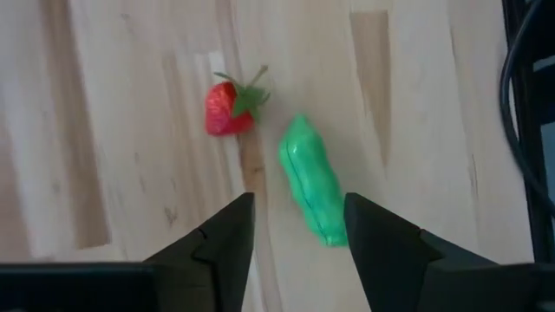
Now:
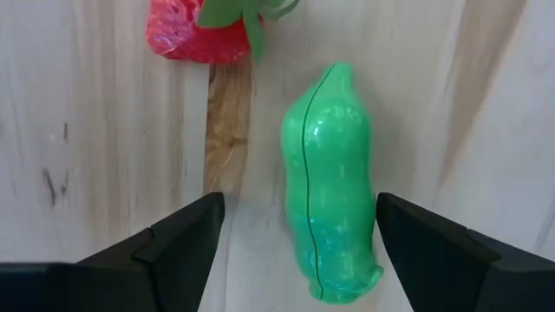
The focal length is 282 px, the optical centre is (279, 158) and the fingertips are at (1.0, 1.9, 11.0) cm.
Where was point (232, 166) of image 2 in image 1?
[258, 182]
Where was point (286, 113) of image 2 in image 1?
[278, 148]
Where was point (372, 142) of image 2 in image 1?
[326, 146]
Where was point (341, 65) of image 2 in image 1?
[299, 114]
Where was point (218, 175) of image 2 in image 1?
[252, 189]
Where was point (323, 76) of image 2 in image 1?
[292, 122]
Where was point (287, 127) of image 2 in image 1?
[281, 155]
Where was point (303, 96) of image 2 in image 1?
[284, 136]
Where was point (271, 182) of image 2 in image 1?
[282, 187]
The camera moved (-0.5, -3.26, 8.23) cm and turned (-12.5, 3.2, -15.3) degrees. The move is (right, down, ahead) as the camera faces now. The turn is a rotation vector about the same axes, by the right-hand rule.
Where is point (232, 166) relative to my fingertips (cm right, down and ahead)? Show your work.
Same point in image 1: (258, 182)
Lens distortion: small
Without the rotation = (258, 182) rotated by (12.5, -3.2, 15.3) degrees = (245, 112)
Shift in y = 112 - 166 = -54 px
Pixels from centre = 112 - 158 = -46 px
Depth = (focal length * move down - pixels from centre * move ahead) / shift = (282 * (-3.26) - (-46) * 8.23) / (-54) = (-919.32 - (-378.58)) / (-54) = -540.74 / (-54) = 10.0 cm
Right of the camera = (x - centre x) * depth / focal length = (232 - 279) * 10.0 / 282 = -1.7 cm
Down from the camera = (y - centre y) * depth / focal length = (166 - 158) * 10.0 / 282 = 0.3 cm
Offset = (right, down, depth) - fingertips = (-1.7, 0.3, 10.0) - (1.0, 1.9, 11.0) = (-2.7, -1.6, -1.0) cm
Would the fingertips close on that exact spot? no
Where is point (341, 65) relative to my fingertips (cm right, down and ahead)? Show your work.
Same point in image 1: (299, 114)
Lens distortion: small
Without the rotation = (299, 114) rotated by (12.5, -3.2, 15.3) degrees = (304, 54)
Shift in x = 304 - 341 = -37 px
Pixels from centre = 304 - 279 = 25 px
Depth = (focal length * move right - pixels from centre * move ahead) / shift = (282 * (-0.5) - 25 * 8.23) / (-37) = (-141 - 205.75) / (-37) = -346.75 / (-37) = 9.4 cm
Right of the camera = (x - centre x) * depth / focal length = (341 - 279) * 9.4 / 282 = 2.1 cm
Down from the camera = (y - centre y) * depth / focal length = (65 - 158) * 9.4 / 282 = -3.1 cm
Offset = (right, down, depth) - fingertips = (2.1, -3.1, 9.4) - (1.0, 1.9, 11.0) = (1.1, -5.0, -1.6) cm
Would the fingertips close on that exact spot? no
